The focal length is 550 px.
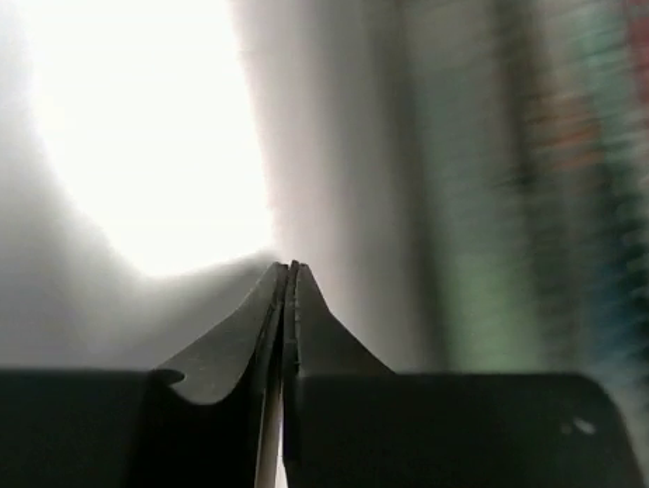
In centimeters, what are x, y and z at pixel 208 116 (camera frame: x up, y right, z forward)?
(3.5, -3.1, 14.7)

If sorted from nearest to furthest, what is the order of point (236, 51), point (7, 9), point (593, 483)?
point (593, 483), point (7, 9), point (236, 51)

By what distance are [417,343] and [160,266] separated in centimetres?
8.4

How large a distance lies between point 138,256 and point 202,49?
58 mm

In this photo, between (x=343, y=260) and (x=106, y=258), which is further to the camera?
(x=343, y=260)

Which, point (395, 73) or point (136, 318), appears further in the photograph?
point (395, 73)

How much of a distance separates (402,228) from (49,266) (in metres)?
0.101

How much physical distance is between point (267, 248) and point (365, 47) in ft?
0.228

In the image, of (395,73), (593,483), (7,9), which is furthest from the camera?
(395,73)

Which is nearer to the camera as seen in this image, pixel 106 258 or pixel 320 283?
pixel 106 258

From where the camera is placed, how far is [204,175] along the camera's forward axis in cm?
14.7

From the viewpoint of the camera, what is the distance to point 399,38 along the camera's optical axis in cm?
17.2

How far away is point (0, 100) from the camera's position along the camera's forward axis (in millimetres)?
126

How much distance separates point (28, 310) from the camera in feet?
0.427

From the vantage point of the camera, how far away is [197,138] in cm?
14.6

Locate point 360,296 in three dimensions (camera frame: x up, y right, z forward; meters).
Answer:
(-0.016, 0.011, 0.169)

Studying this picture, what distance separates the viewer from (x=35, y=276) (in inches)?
5.13

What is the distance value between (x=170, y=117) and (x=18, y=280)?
0.055 metres

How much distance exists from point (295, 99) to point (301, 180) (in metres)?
0.024

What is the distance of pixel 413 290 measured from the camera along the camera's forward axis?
0.177 metres

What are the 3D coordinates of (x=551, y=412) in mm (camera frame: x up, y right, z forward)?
(-10, 13, 33)

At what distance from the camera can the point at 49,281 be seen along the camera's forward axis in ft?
0.432

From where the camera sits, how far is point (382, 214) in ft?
0.564
